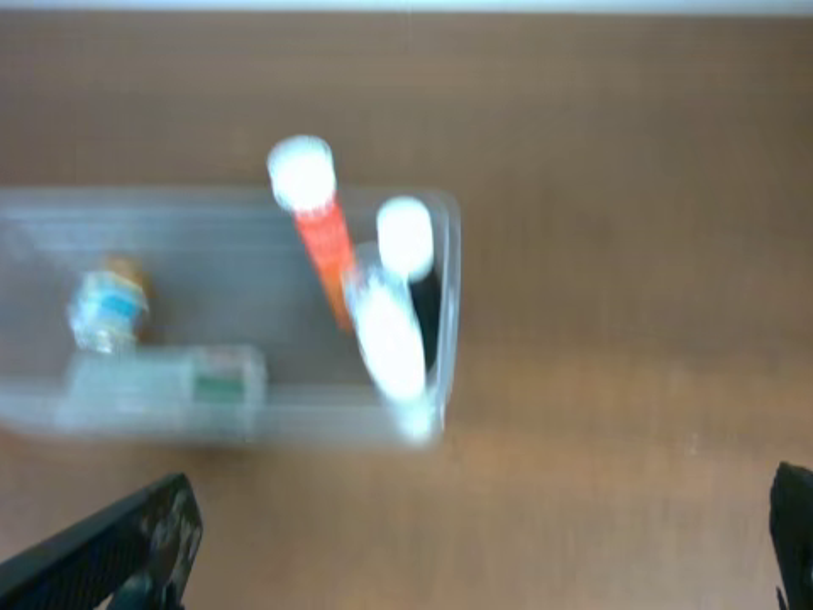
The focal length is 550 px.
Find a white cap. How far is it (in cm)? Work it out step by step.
Position in the image: (405, 229)
Opposite edges: (378, 240), (432, 236)
Span in pixels = √((432 - 378)² + (240 - 236)²) = 54 px
Physical span ≈ 2.9 cm
Depth = focal length · physical span / span in pixels = 550 · 2.9 / 54 = 29.5 cm
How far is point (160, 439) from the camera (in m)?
0.362
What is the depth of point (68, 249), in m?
0.374
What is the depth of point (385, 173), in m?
0.473
